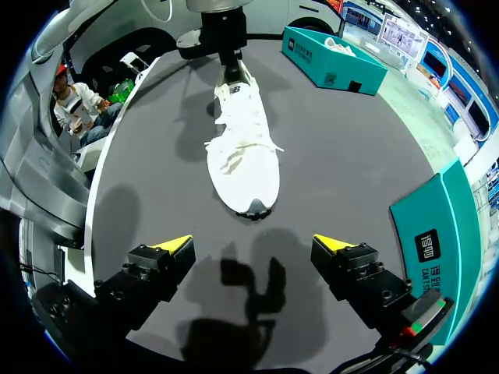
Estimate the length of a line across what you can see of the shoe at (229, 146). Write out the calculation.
Real size ≈ 9.3 cm
Edge pixels: (207, 156), (268, 132)
Size in the image = √((268 - 207)² + (156 - 132)²) = 66 px
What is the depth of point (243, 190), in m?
0.207
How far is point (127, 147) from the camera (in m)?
0.310
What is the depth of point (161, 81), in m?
0.460
